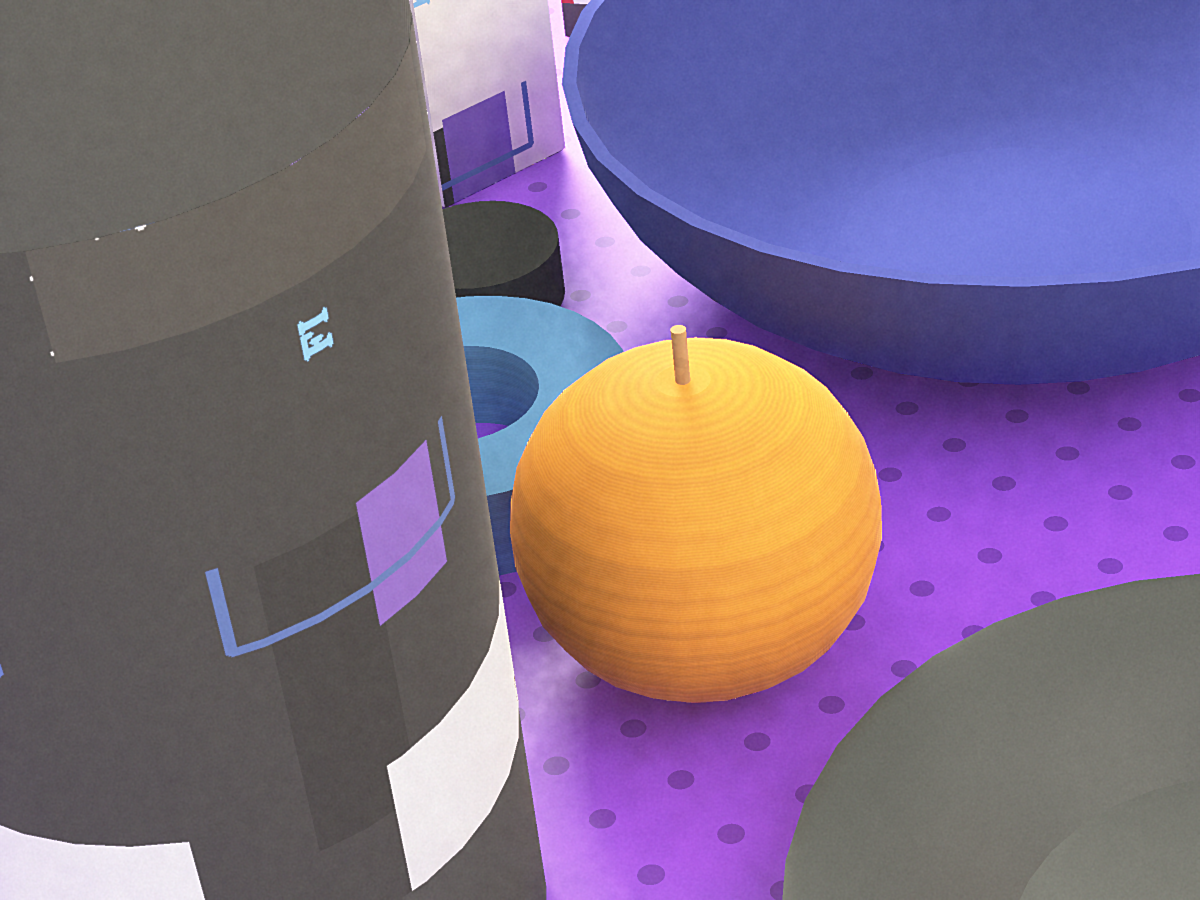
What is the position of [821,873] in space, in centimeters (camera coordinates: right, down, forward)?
(3.3, 6.3, 36.5)

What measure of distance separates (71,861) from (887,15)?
1.071ft

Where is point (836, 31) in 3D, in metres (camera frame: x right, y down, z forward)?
(0.055, -0.098, 0.571)

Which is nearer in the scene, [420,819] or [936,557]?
[420,819]

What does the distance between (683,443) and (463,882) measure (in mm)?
82

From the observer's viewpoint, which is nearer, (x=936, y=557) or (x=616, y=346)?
(x=936, y=557)

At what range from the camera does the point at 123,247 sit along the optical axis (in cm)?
26.6

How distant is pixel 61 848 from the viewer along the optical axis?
32.1 cm

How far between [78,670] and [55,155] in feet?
0.24

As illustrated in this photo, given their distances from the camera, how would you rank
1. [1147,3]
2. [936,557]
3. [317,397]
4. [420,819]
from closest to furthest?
[317,397]
[420,819]
[936,557]
[1147,3]

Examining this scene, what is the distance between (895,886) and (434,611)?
0.09m

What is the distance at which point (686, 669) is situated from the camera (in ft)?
1.30

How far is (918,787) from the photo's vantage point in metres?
0.38

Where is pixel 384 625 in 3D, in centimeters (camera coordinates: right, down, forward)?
(-2.8, 2.3, 31.4)

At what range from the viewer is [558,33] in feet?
2.07

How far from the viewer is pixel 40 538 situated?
0.942ft

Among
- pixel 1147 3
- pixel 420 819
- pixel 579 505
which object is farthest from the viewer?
pixel 1147 3

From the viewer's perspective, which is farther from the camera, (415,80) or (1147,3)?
(1147,3)

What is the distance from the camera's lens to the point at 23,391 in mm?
274

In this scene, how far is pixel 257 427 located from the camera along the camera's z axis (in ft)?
0.94

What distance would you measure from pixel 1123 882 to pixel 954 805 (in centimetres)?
2.8

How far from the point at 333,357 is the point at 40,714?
0.06 metres

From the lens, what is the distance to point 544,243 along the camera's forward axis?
52.1cm
